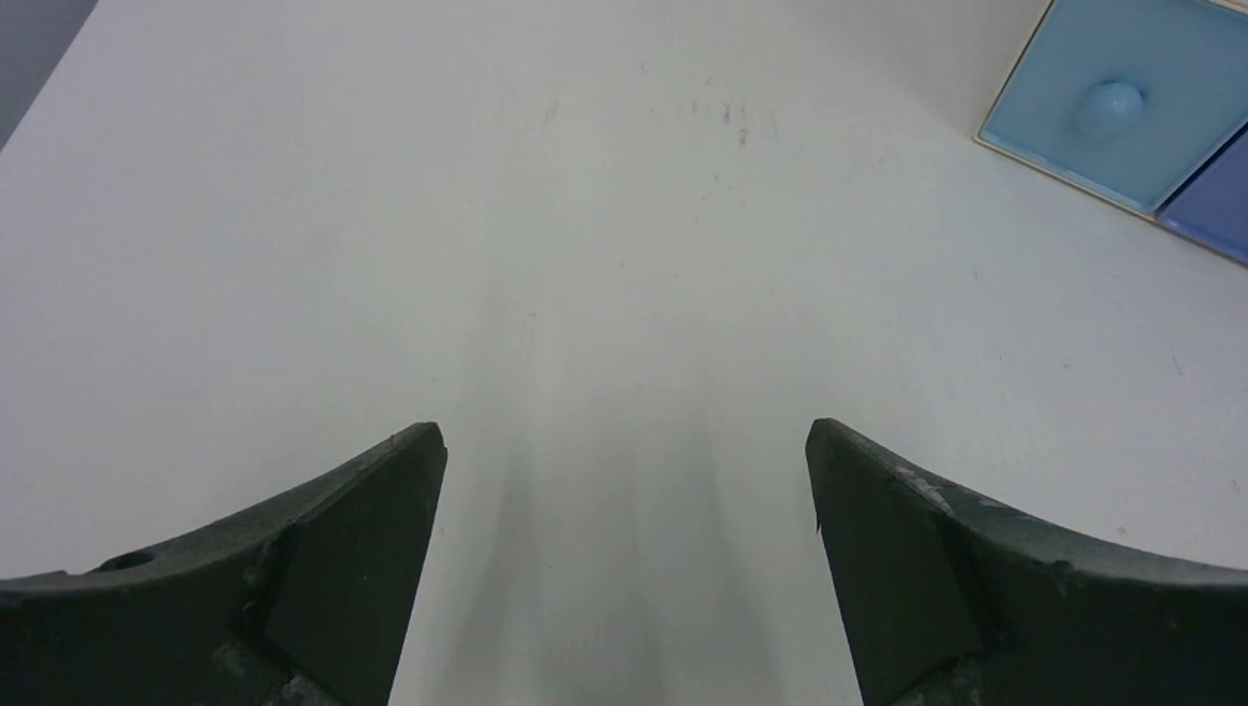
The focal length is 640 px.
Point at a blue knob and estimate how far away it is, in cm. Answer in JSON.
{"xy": [1111, 109], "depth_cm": 22.9}
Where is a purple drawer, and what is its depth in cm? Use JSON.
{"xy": [1207, 212], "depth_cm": 23.9}
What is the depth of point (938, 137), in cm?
28.1
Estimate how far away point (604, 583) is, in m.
0.193
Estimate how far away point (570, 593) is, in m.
0.192
